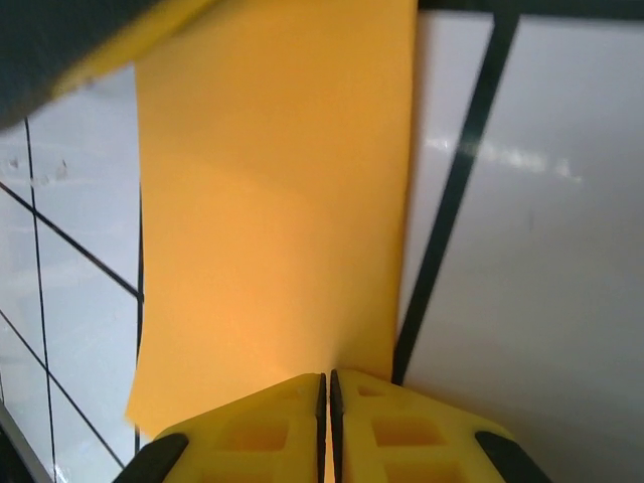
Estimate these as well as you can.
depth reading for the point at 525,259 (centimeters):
6.5
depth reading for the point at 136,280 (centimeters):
14.6
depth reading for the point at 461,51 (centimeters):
6.5
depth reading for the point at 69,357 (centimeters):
20.6
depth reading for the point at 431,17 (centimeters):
6.6
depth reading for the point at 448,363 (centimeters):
7.7
